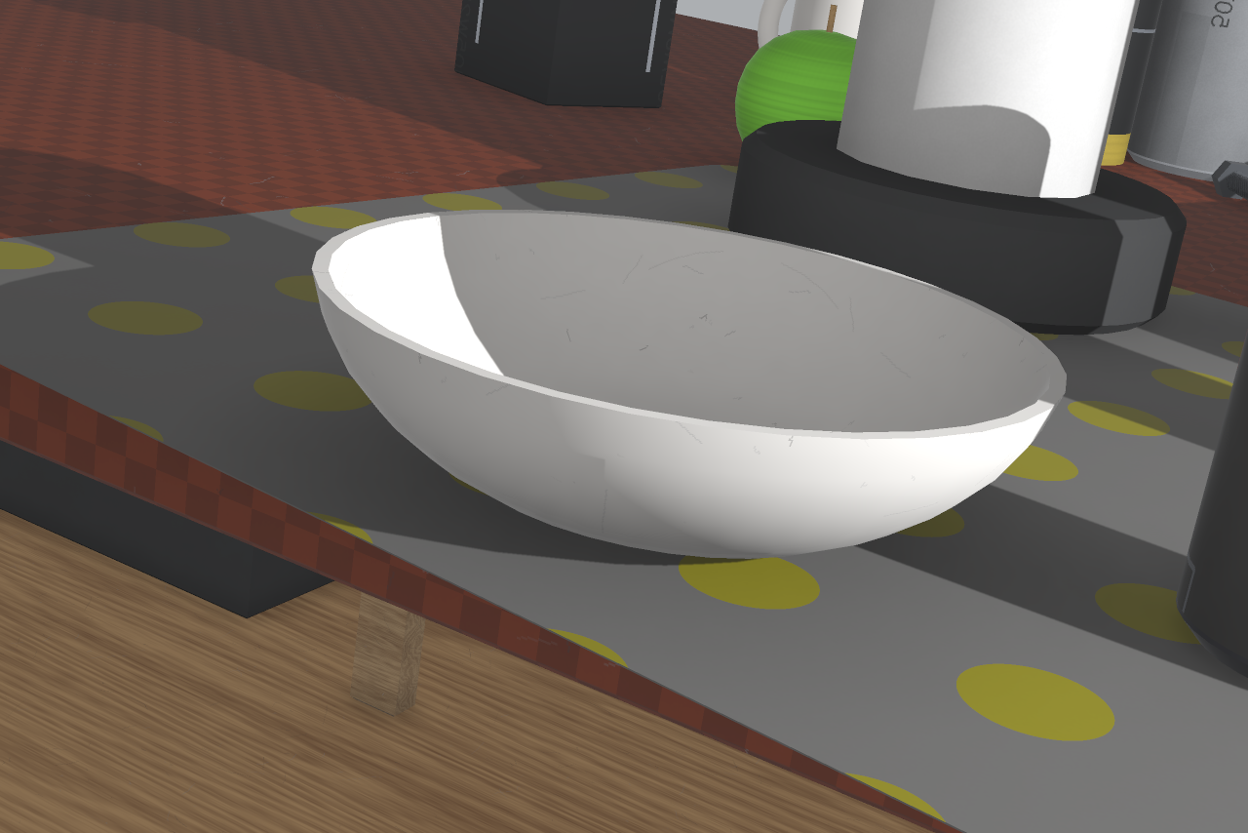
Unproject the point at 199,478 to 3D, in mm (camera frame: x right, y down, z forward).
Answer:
(-89, 13, 377)

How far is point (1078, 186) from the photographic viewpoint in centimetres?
54.8

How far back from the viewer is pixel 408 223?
377 millimetres

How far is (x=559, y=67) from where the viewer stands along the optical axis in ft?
2.57

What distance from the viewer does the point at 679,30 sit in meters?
1.14

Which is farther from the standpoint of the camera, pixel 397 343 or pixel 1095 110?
pixel 1095 110

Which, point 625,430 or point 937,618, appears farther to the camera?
point 937,618

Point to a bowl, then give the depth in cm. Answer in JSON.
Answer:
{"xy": [682, 358], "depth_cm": 40.2}

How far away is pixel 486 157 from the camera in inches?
25.81

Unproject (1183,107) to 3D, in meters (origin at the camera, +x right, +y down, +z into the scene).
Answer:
(0.267, -0.147, 0.856)

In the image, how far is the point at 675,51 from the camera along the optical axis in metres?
1.04

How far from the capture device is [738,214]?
1.860ft

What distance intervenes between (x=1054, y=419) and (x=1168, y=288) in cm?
13.5

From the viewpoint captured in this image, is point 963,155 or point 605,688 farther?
point 963,155

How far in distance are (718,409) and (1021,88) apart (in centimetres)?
18.9

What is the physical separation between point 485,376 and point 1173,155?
656mm

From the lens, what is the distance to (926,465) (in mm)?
293

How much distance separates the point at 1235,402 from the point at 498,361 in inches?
5.99
